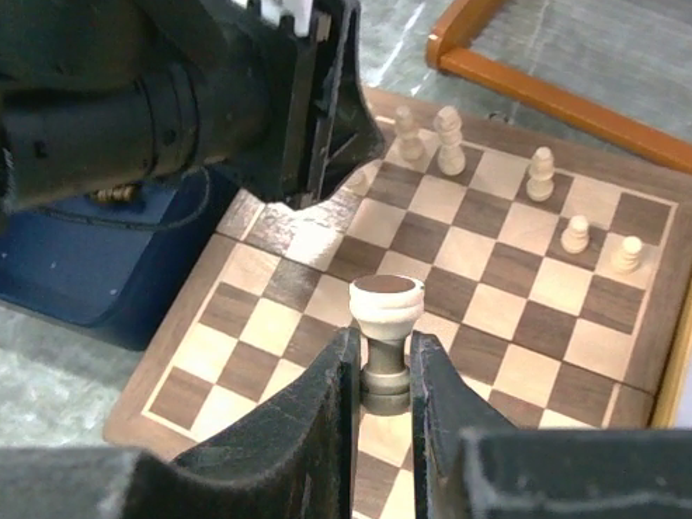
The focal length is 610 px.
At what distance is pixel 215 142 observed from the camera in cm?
24.6

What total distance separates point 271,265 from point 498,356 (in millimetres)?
155

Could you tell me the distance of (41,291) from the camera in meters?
0.46

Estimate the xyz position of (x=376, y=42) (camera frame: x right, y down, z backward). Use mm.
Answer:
(26, -174, -493)

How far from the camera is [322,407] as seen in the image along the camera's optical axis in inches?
3.79

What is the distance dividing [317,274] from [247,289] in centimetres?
4.6

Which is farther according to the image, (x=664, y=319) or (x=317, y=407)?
(x=664, y=319)

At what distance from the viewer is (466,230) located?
378mm

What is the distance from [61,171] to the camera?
207mm

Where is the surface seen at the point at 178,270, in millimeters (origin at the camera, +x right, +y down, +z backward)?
(-108, 7, -412)

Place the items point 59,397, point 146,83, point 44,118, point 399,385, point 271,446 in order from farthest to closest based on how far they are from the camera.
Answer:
point 59,397 → point 146,83 → point 44,118 → point 399,385 → point 271,446

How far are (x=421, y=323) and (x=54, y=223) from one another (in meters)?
0.30

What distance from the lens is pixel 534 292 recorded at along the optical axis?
35.1 cm

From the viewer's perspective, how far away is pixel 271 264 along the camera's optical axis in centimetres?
39.8

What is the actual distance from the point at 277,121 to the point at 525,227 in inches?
7.14

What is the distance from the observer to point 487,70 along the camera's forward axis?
428 millimetres

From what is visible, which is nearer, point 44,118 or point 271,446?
point 271,446

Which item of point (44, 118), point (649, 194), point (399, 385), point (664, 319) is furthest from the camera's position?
point (649, 194)

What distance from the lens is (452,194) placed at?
0.39 m

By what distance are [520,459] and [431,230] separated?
1.165 feet

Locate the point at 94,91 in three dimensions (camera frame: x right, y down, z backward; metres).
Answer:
(-0.080, -0.054, -0.206)

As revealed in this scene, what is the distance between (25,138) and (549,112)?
0.33 m
